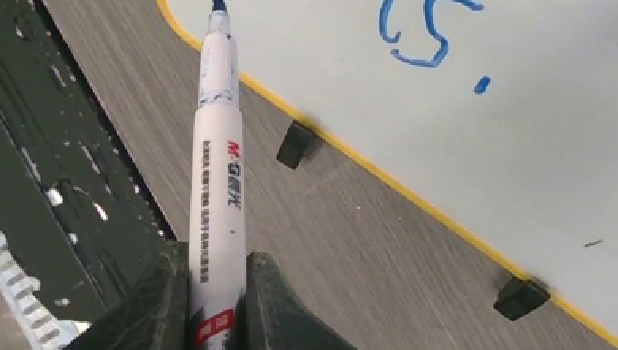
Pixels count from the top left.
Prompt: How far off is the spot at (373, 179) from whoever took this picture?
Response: Somewhere near 39.3 cm.

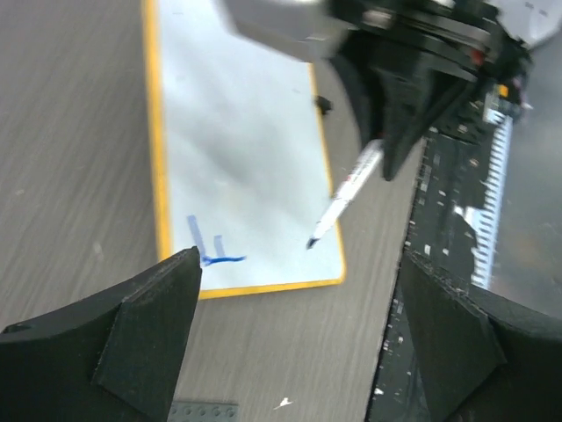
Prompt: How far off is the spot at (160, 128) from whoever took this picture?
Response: Somewhere near 28.6 cm.

